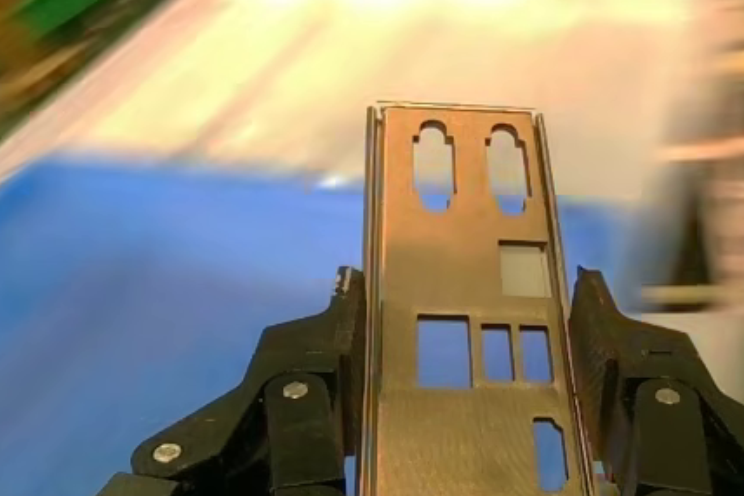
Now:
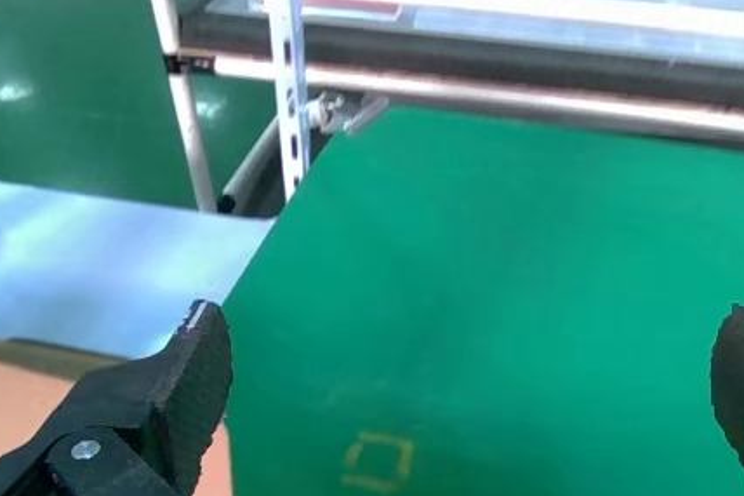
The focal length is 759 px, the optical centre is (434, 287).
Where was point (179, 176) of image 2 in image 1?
hidden
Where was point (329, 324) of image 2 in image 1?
out of view
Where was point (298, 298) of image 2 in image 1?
out of view
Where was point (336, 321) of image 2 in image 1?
out of view
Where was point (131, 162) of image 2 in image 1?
hidden
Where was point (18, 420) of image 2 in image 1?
out of view
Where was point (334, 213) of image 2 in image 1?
out of view
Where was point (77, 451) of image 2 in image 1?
on the gripper
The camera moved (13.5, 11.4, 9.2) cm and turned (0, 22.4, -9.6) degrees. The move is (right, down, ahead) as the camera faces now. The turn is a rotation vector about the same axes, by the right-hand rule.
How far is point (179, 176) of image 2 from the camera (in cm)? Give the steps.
In image 1: hidden, so can't triangulate
Depth ≈ 205.2 cm
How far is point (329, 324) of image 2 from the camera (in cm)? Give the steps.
In image 1: out of view, so can't triangulate
Depth ≈ 50.7 cm
